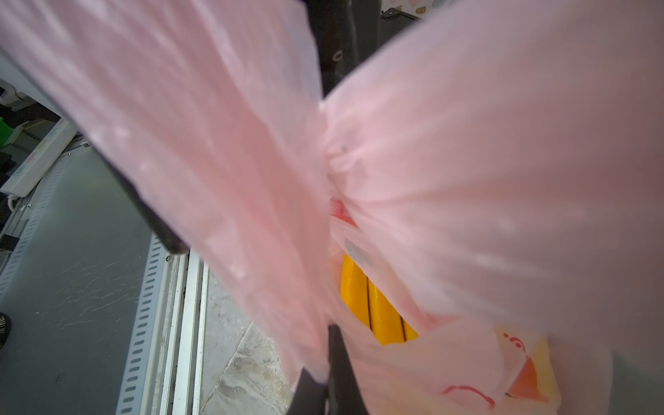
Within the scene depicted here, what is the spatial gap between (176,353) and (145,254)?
19.1 cm

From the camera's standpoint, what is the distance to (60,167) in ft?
2.094

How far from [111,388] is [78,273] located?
239mm

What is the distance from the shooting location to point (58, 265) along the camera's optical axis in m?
0.469

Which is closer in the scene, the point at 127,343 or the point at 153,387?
the point at 153,387

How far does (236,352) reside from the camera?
318 millimetres

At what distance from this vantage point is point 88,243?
478 mm

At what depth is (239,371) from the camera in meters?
0.305

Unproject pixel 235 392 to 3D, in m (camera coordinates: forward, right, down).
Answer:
(0.296, -0.116, 0.221)

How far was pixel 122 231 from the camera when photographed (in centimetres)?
46.9

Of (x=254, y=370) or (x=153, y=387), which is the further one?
(x=153, y=387)

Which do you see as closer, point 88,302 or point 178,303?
point 178,303

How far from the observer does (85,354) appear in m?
0.368

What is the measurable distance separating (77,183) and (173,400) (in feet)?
1.919

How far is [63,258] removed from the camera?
0.476 m

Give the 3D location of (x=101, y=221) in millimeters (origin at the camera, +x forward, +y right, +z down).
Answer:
(499, -486, 30)

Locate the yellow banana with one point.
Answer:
[377, 305]

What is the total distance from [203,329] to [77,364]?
218 mm
